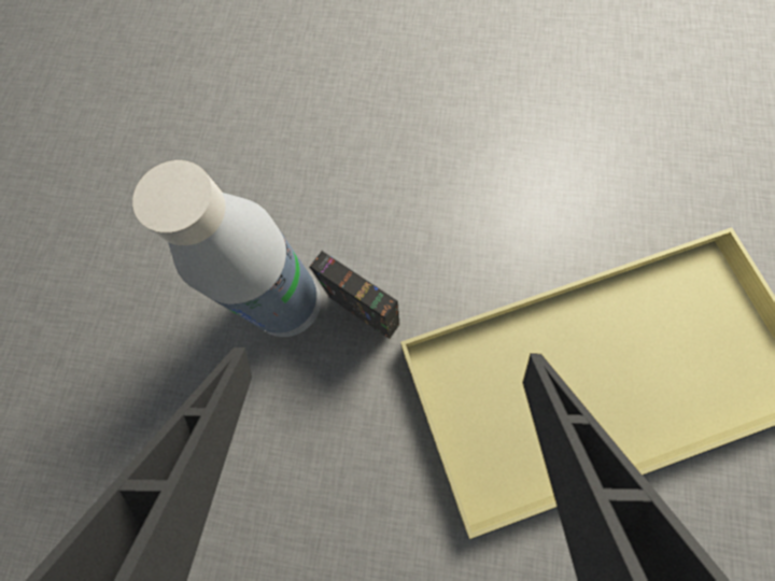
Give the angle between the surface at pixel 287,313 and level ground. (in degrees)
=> 90
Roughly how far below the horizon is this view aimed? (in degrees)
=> 74
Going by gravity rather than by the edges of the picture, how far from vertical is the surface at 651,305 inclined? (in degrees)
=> 90
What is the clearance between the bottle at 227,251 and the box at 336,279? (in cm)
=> 0.6
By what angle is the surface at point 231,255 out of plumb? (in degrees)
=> 21
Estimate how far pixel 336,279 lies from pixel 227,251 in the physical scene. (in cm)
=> 7.4
